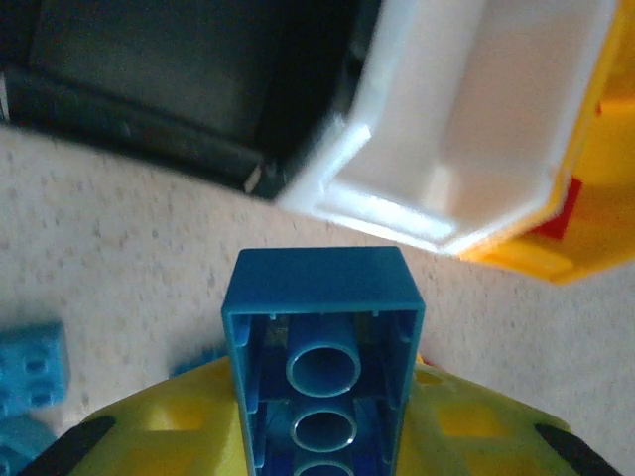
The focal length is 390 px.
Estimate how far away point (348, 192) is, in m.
0.184
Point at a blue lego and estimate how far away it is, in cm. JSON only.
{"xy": [322, 322], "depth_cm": 6.9}
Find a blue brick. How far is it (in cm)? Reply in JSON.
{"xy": [25, 436], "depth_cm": 17.1}
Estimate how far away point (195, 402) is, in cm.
7.0
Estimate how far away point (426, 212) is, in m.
0.207
